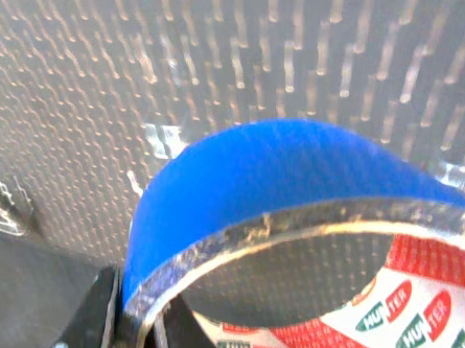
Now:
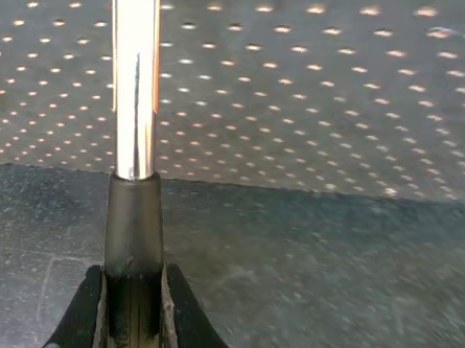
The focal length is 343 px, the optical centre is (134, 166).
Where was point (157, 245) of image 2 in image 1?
moved
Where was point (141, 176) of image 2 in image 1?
moved
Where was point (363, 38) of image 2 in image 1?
out of view
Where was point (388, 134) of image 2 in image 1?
out of view
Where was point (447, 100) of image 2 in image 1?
out of view
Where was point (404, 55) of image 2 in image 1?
out of view
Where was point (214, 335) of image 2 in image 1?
on the gripper
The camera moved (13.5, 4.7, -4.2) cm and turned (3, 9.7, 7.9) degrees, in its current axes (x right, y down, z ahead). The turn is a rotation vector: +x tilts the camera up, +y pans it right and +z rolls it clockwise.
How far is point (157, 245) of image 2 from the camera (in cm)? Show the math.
In image 1: it moved, so can't triangulate
Estimated depth ≈ 8.3 cm
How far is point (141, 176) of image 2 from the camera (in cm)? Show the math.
In image 1: it moved, so can't triangulate
Estimated depth ≈ 8.1 cm
